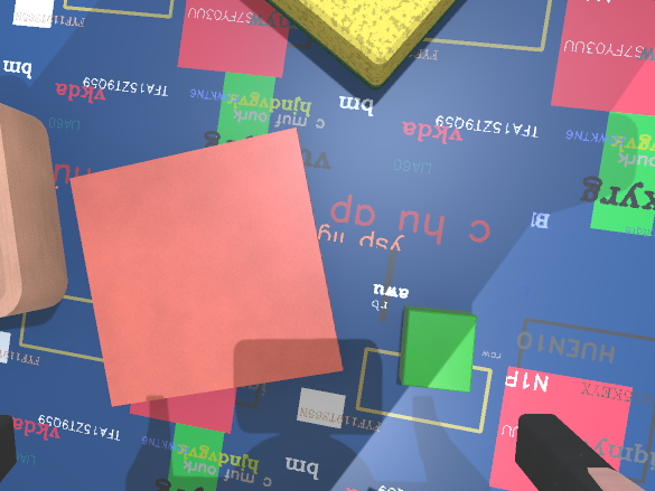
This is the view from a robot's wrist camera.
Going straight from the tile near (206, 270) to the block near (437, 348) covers 9.9 cm.
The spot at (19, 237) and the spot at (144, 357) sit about 7.2 cm from each other.
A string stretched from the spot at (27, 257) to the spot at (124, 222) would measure 4.2 cm.
